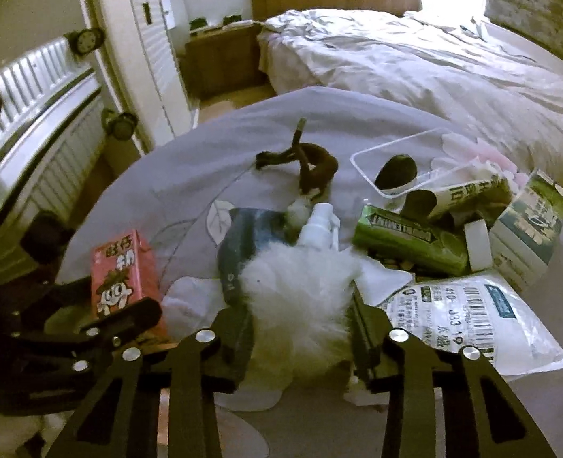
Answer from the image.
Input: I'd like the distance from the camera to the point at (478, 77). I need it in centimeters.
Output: Roughly 57.5 cm.
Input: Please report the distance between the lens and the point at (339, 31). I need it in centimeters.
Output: It's roughly 114.1 cm from the lens.
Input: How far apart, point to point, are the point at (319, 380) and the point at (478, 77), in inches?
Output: They're about 41.4 in apart.
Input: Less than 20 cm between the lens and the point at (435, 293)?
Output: yes
